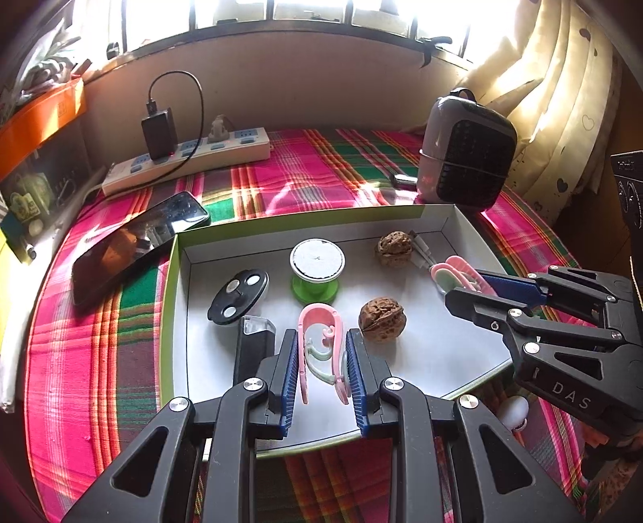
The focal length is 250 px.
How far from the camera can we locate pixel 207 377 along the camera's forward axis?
13.1 centimetres

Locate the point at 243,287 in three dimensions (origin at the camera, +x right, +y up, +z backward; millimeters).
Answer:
(-50, -9, -154)

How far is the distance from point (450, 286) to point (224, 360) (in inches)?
5.93

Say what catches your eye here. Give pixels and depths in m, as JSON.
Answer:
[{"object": "white tray", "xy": [462, 225], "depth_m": 0.200}, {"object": "pink U-shaped clip", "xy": [322, 342], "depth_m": 0.117}]

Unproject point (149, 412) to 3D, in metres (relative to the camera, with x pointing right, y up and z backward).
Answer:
(-0.110, -0.089, -0.111)

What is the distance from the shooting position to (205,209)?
21.3cm

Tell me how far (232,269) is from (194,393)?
0.318ft

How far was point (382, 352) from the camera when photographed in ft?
0.503

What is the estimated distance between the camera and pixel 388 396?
0.244 feet

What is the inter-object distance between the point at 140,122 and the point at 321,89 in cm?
35.5

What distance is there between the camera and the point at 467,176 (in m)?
0.224

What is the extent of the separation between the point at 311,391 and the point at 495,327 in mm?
110

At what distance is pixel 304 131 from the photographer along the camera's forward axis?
0.393m

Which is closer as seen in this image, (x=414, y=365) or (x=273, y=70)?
(x=414, y=365)

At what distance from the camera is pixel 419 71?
352 mm

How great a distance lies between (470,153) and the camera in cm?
20.3

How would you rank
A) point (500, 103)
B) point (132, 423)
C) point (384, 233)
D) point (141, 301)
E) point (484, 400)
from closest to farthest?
point (132, 423), point (484, 400), point (141, 301), point (384, 233), point (500, 103)

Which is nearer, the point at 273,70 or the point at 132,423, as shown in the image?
the point at 132,423
